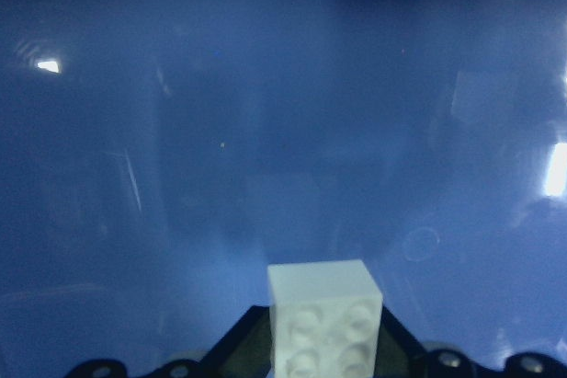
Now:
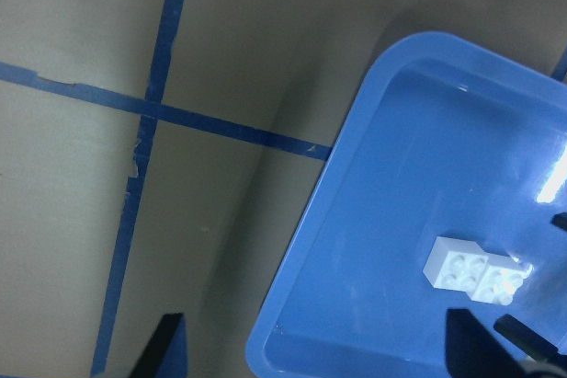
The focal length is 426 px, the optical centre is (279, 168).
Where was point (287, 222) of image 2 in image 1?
out of view
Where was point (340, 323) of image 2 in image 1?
out of view
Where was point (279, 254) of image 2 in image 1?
out of view
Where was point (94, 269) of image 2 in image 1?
out of view
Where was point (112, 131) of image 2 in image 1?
out of view
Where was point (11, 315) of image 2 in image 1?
out of view
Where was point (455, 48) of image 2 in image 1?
out of view
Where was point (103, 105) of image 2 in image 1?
out of view
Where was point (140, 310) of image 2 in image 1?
out of view
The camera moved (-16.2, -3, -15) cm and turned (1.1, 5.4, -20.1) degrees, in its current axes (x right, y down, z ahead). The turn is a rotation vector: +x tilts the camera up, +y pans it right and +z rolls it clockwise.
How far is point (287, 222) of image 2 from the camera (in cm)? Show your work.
Same point in image 1: out of view, so can't triangulate
Depth ≈ 29.4 cm
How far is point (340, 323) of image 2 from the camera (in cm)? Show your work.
Same point in image 1: out of view, so can't triangulate
Depth ≈ 33.5 cm
